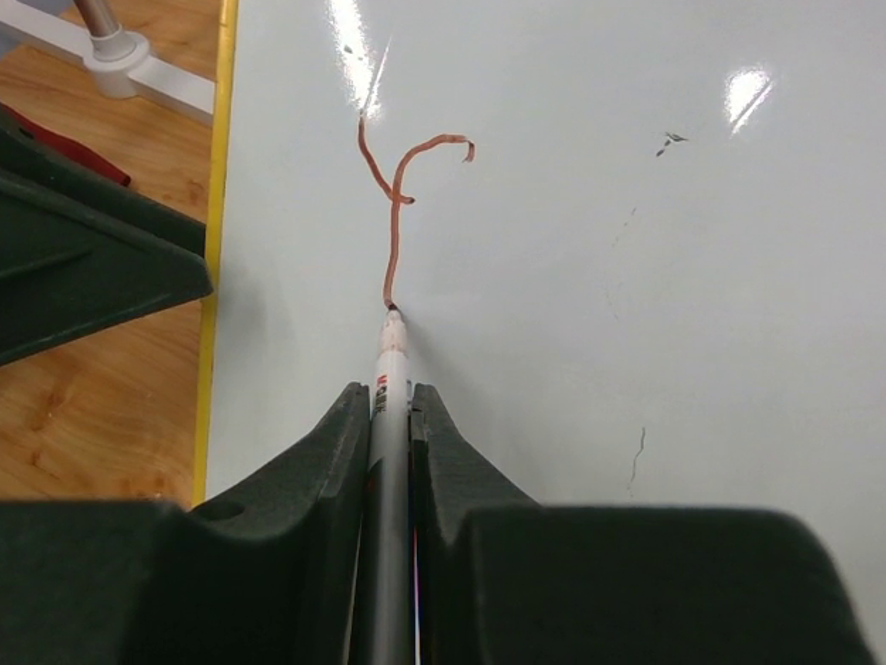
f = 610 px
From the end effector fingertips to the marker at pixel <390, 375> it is 0.3 inches.
